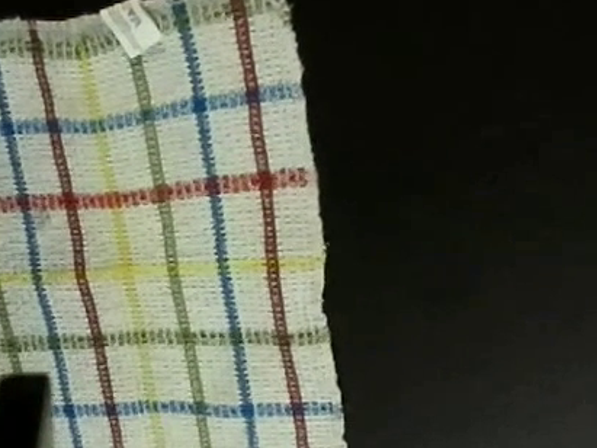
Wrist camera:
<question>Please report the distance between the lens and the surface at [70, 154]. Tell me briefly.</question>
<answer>Around 594mm.</answer>
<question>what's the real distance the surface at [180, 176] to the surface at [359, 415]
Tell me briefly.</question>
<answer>roughly 167mm</answer>
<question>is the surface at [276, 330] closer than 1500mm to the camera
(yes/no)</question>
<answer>yes</answer>
